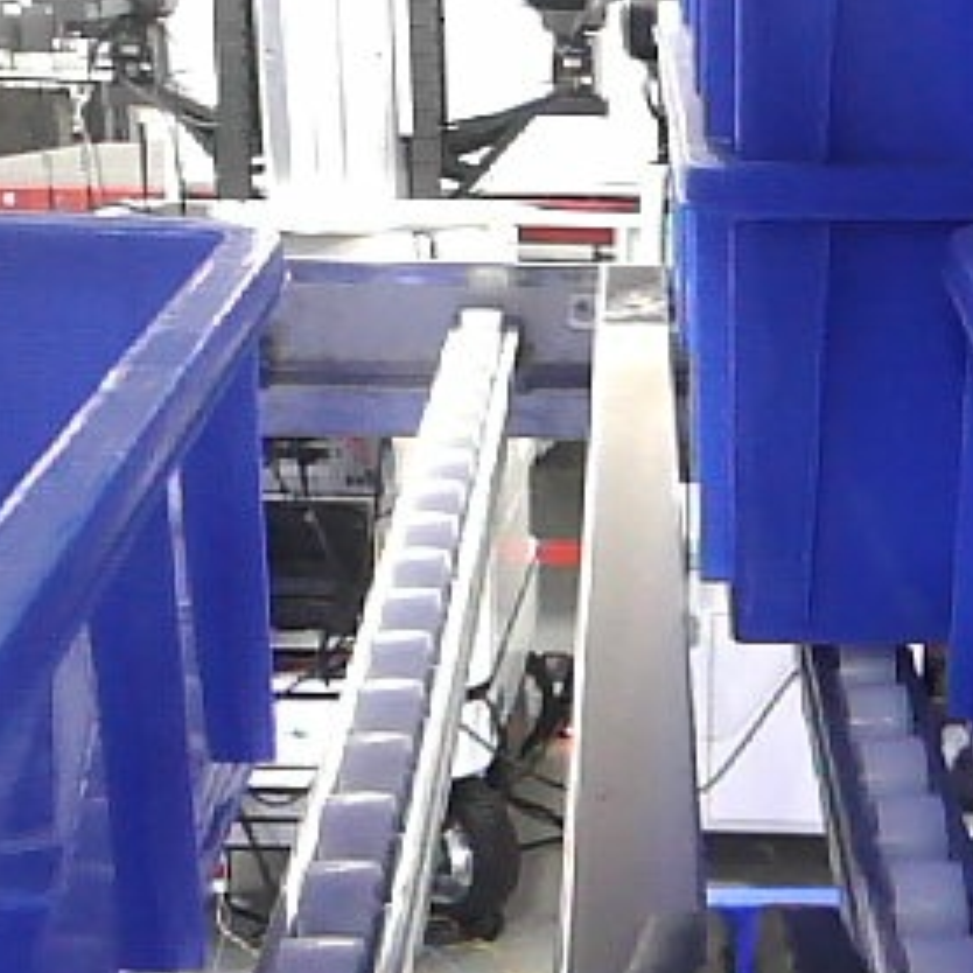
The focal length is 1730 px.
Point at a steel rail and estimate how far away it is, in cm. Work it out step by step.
Pixel: (631, 733)
Edges: (574, 691), (689, 697)
Size in the image = sqrt((689 - 574)^2 + (697 - 691)^2) = 115 px
True size: about 3.9 cm
Distance = focal length * true size / size in the image = 1730 * 3.9 / 115 = 58.7 cm
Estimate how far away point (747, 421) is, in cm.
59.1
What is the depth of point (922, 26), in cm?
53.7
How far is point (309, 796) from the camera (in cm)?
55.4
